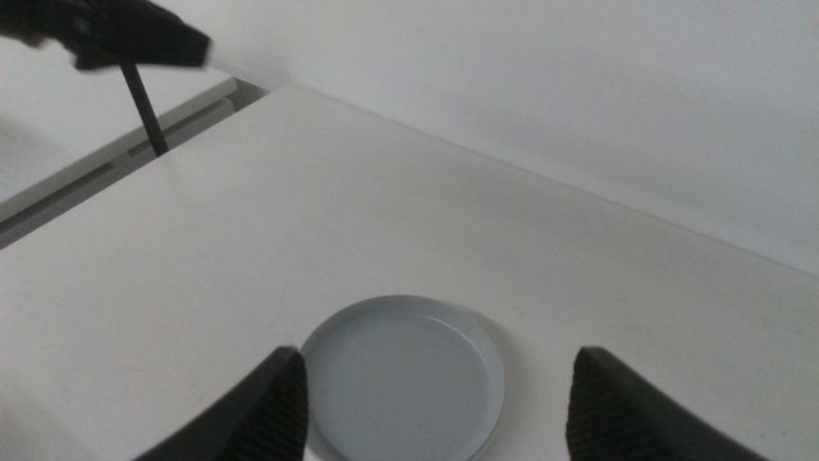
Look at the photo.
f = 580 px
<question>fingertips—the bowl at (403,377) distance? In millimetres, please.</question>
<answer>419 mm in a straight line.</answer>
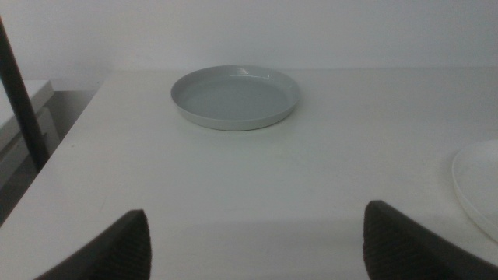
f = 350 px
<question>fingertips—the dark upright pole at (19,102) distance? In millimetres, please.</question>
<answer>357 mm in a straight line.</answer>
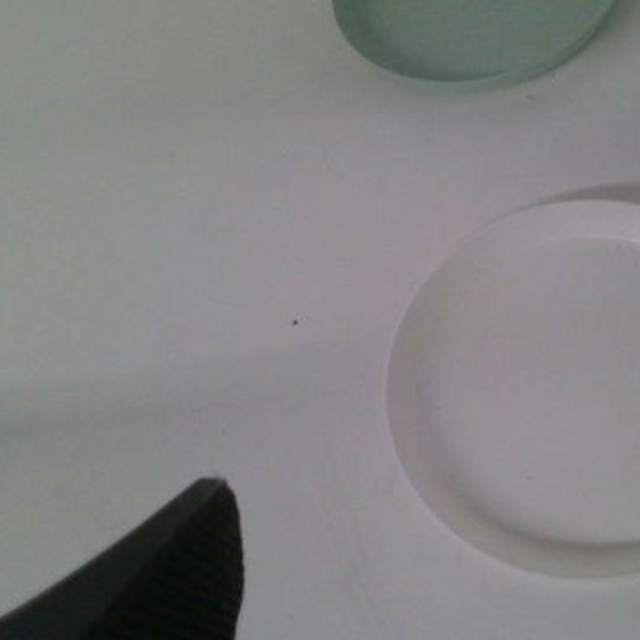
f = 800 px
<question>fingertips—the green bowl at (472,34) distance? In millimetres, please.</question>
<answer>432 mm in a straight line.</answer>
